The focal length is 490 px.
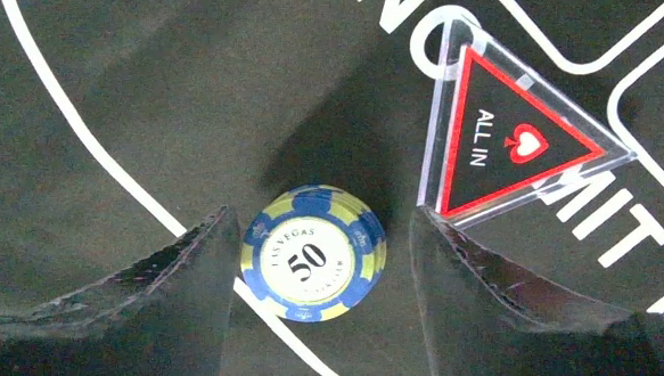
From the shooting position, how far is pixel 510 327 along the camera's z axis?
67 millimetres

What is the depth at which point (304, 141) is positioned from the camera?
0.513 ft

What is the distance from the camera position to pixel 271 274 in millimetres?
148

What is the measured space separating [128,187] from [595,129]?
0.149m

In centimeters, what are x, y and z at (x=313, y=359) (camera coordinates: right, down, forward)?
(-0.7, 6.0, 17.7)

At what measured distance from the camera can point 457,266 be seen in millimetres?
97

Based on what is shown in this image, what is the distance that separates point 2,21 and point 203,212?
0.283 ft

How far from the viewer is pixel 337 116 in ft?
0.505

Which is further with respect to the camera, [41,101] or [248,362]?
[248,362]

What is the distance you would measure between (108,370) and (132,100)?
10.9 cm

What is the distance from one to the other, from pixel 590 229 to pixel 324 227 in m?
0.090

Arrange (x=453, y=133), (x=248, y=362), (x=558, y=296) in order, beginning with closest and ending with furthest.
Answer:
(x=558, y=296) < (x=453, y=133) < (x=248, y=362)

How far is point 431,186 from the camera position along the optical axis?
0.153 metres

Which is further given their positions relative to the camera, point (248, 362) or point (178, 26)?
point (248, 362)

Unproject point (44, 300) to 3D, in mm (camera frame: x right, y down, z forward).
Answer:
(-101, 39, 172)

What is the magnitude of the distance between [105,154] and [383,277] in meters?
0.101

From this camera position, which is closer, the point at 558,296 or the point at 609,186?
the point at 558,296

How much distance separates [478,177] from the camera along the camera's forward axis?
15.0 cm

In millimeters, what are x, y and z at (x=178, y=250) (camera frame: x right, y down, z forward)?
(-34, 13, 108)

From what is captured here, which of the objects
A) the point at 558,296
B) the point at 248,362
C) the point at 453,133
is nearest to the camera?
the point at 558,296

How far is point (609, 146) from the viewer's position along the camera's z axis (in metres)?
0.149

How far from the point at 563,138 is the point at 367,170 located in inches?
2.35

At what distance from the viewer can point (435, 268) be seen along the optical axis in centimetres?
11.1
